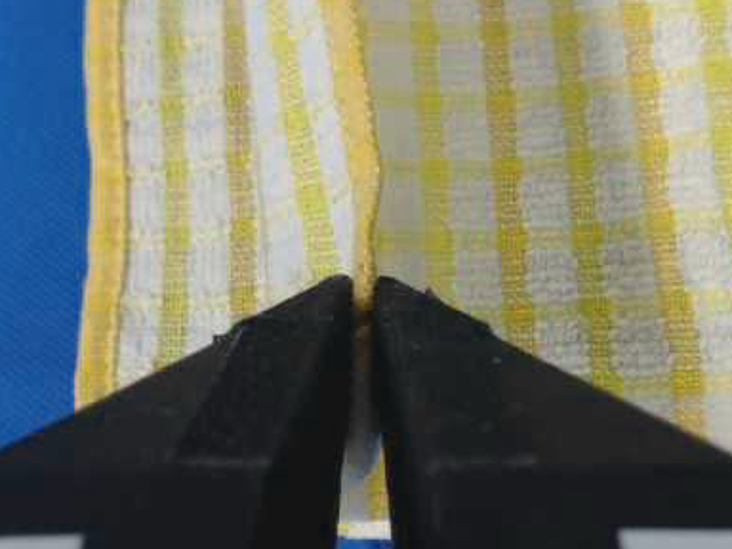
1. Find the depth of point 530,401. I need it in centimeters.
about 9.9 cm
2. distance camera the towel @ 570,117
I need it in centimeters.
about 20.8 cm
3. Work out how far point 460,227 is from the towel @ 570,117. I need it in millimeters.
about 26 mm
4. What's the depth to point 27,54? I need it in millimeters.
about 232 mm
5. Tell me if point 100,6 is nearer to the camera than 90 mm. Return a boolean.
false
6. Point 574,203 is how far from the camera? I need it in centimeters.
about 20.4 cm
